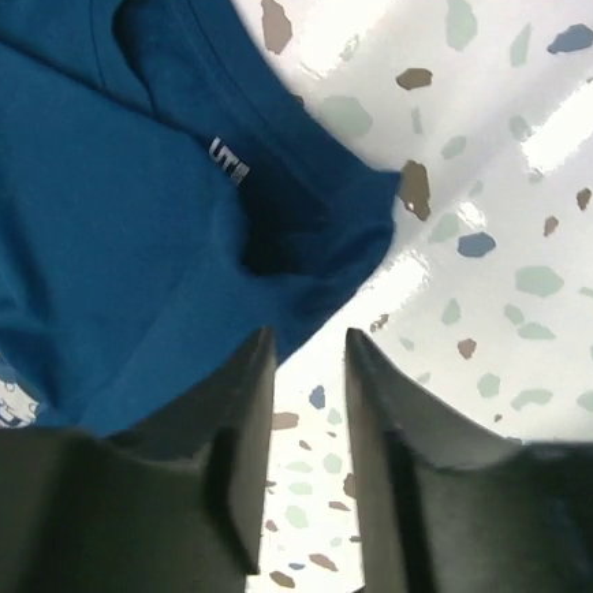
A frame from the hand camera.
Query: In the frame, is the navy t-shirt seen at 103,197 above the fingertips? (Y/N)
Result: Y
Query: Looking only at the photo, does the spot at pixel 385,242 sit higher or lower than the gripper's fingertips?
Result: higher
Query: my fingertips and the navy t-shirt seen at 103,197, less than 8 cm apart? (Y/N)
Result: N
